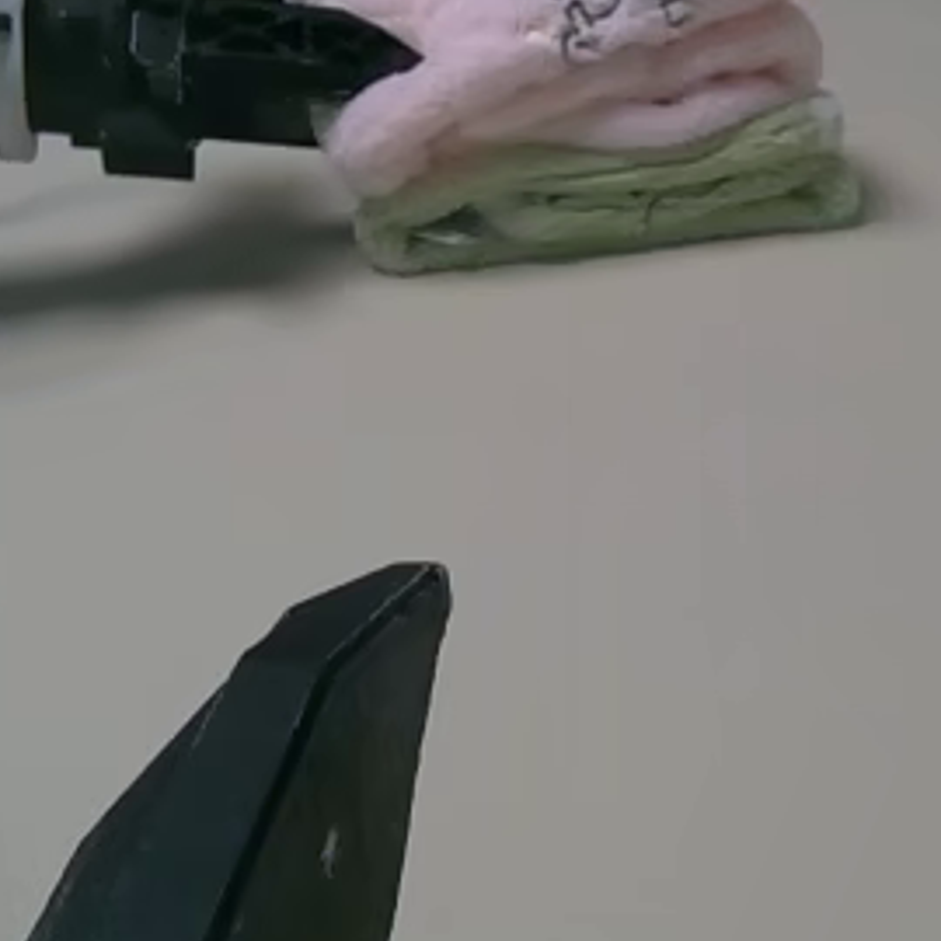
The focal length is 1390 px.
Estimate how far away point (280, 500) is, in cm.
35.6
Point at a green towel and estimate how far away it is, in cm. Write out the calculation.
Location: (764, 176)
Opposite edges: (362, 242), (842, 158)
Span in the image = sqrt((842 - 362)^2 + (242 - 158)^2) = 487 px
Physical span: about 17.4 cm
Depth = focal length * physical span / span in the image = 1390 * 17.4 / 487 = 49.7 cm
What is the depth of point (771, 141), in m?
0.484
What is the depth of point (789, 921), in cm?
22.2
